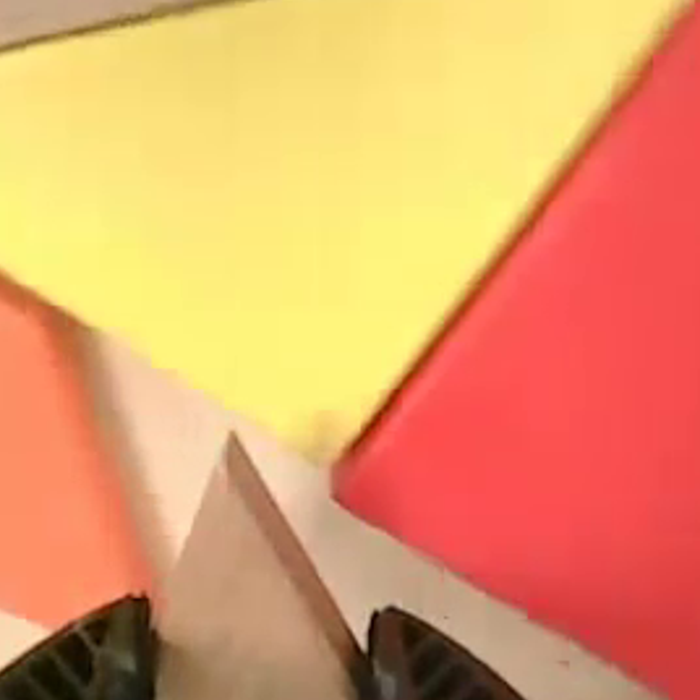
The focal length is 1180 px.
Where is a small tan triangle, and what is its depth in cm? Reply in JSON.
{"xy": [257, 641], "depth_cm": 11.9}
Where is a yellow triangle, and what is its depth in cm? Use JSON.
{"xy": [267, 184], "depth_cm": 12.5}
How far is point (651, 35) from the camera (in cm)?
11.9
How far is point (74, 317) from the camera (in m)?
0.136
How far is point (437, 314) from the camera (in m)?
0.131
